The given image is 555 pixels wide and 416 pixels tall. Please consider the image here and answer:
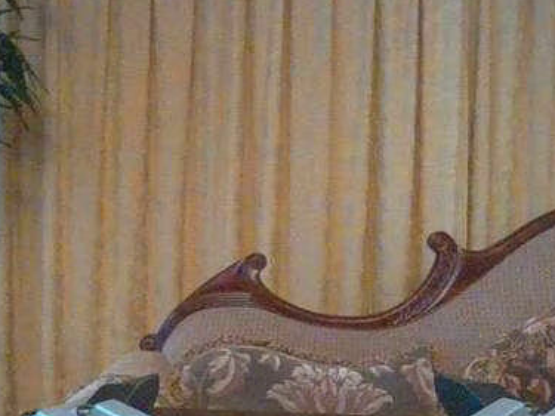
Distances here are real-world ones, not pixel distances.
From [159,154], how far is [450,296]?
1232 millimetres

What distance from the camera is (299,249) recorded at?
7.471 feet

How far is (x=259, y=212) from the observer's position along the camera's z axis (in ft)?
7.48

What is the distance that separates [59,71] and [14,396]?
1.31 metres

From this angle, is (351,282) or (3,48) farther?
(351,282)

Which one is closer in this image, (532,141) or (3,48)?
(3,48)

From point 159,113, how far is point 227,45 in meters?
0.37

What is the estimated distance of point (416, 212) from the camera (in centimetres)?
224.6

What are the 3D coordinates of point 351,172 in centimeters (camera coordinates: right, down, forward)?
(28.6, -13.5, 228.0)

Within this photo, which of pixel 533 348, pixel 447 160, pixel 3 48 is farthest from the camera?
pixel 447 160

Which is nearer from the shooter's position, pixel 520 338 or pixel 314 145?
pixel 520 338

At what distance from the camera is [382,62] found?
2.28m

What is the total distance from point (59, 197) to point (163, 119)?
1.690ft

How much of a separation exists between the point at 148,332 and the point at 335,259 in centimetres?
79.6

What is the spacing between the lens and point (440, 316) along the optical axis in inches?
68.06

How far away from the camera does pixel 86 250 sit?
2.31 m

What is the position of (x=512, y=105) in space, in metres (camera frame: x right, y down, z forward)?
(0.915, -0.395, 2.305)

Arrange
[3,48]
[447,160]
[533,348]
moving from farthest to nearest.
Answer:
[447,160] > [3,48] > [533,348]

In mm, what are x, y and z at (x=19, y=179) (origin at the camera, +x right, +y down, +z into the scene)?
(-1018, -110, 2292)

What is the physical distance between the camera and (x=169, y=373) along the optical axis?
1.51 m

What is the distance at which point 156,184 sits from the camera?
2.31m

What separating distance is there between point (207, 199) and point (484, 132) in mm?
1108

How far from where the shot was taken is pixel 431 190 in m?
2.24
